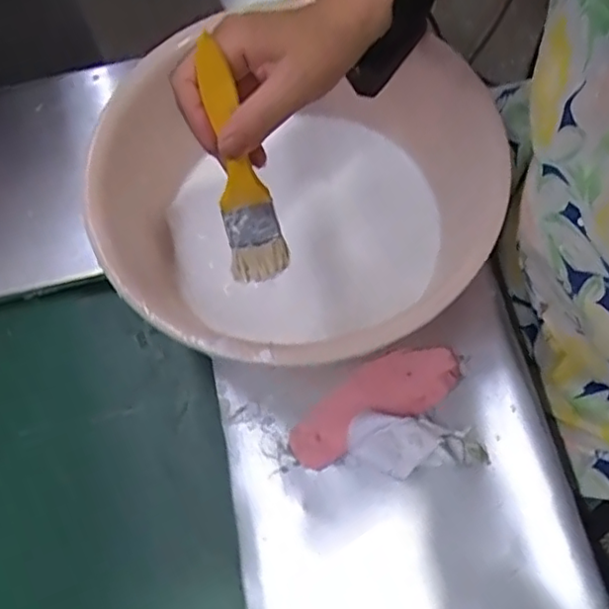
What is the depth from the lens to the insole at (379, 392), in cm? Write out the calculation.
Opposite edges: (289, 447), (456, 355)
Actual size across the line of sight ≈ 15.5 cm
Size in pixels = √((456 - 289)² + (447 - 355)²) = 191 px
Focal length ≈ 640 px
Distance from the camera = focal length × actual size / size in pixels = 640 × 15.5 / 191 = 51.9 cm
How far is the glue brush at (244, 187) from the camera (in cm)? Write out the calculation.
Opposite edges: (209, 33), (255, 282)
Actual size across the line of sight ≈ 15.9 cm
Size in pixels = √((255 - 209)² + (282 - 33)²) = 253 px
Distance from the camera = focal length × actual size / size in pixels = 640 × 15.9 / 253 = 40.2 cm
